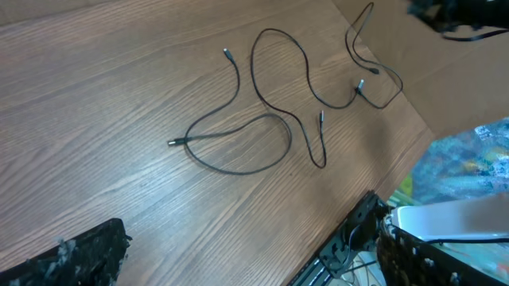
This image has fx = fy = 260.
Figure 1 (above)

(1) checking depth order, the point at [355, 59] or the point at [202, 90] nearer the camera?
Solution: The point at [202, 90]
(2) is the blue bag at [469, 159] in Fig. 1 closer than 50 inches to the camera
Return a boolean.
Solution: True
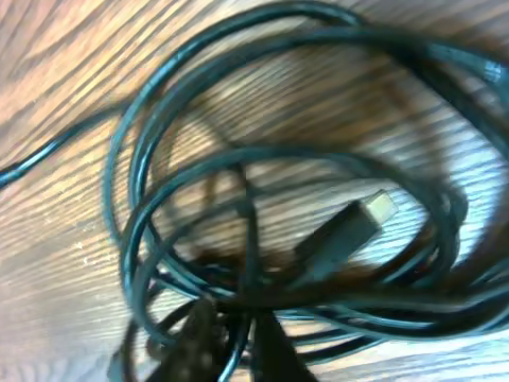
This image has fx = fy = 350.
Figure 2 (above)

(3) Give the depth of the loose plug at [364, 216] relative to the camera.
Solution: 4.8 inches
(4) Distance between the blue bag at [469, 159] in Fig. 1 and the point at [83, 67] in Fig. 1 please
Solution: 45.9 inches
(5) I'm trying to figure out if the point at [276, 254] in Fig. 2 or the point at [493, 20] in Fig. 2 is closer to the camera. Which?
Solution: The point at [493, 20] in Fig. 2
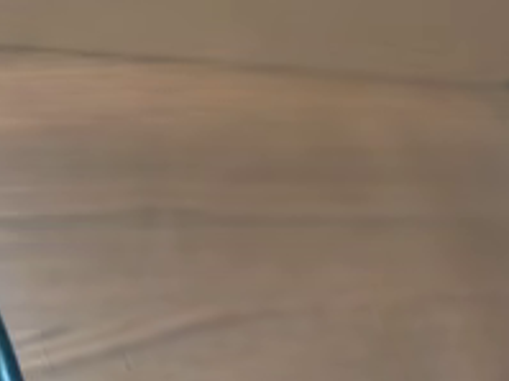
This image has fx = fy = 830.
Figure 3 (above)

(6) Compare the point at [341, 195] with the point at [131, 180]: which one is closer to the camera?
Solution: The point at [131, 180]
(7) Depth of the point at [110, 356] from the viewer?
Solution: 24.6 inches
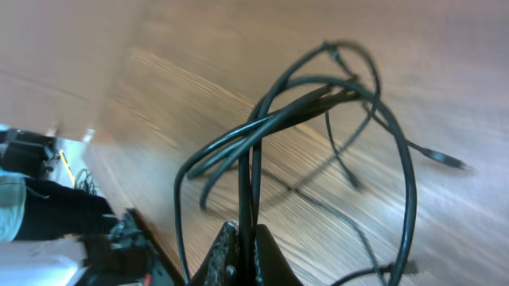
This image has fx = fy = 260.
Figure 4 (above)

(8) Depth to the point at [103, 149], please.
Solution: 32.1 inches
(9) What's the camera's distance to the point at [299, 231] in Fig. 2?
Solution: 5.4 inches
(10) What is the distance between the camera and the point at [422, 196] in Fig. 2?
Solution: 4.4 inches
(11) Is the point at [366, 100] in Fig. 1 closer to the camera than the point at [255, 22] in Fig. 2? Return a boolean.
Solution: False
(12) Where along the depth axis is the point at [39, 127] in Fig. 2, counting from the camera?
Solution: 6.3 inches
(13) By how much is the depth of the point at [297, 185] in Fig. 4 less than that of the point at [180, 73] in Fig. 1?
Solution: 7.8 inches
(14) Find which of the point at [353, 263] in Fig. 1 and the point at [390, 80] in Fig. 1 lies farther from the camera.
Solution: The point at [390, 80] in Fig. 1
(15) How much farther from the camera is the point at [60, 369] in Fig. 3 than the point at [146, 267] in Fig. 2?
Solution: 17.2 inches
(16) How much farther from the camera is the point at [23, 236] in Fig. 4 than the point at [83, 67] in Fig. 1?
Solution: 25.3 inches
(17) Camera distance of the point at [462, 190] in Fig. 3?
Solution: 38.8 inches
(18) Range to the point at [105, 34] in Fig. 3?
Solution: 29.4 inches
